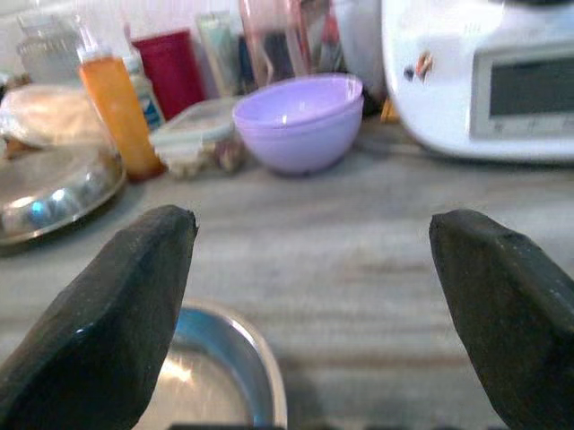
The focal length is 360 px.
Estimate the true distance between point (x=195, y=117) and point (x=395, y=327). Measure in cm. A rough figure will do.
31
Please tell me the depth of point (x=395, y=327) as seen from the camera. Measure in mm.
185
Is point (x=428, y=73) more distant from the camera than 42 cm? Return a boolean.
False
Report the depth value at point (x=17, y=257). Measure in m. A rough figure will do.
0.32
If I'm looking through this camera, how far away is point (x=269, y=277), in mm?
236
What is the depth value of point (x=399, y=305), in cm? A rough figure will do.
20
